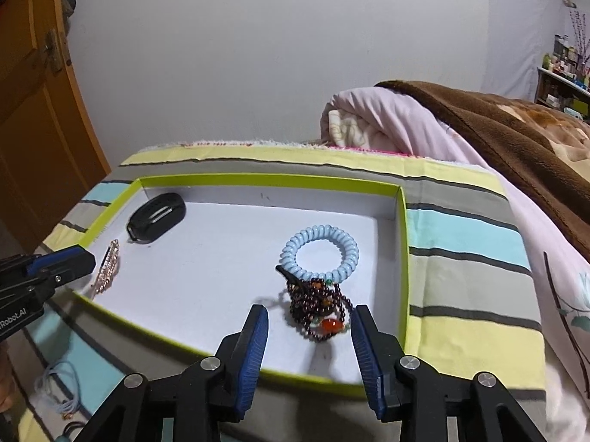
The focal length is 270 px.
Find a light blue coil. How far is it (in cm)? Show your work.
Position in the image: (341, 238)
Opposite edges: (282, 249), (358, 256)
Size in pixels = √((358 − 282)² + (256 − 249)²) = 76 px
Physical size ≈ 5.4 cm
Distance from the camera = focal length × physical size ÷ size in pixels = 270 × 5.4 ÷ 76 = 19.2 cm
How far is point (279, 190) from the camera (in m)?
0.23
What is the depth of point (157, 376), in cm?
13.5
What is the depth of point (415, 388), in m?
0.07
